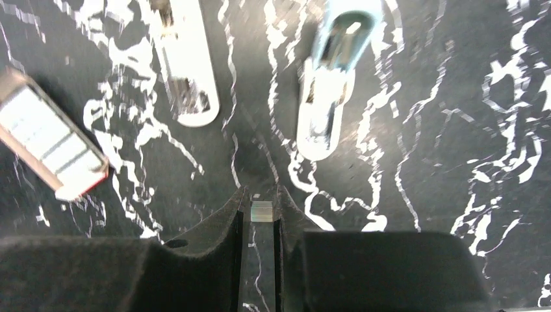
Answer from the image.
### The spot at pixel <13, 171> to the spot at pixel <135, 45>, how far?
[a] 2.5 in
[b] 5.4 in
b

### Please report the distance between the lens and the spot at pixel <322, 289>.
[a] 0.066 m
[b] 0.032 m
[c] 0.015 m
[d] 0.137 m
b

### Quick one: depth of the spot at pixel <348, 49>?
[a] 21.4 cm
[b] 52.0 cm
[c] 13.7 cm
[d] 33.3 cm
c

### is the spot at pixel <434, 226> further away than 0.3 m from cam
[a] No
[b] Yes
a

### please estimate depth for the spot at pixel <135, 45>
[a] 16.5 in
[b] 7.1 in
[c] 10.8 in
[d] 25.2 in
b

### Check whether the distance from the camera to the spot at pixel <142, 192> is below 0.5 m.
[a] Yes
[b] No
a

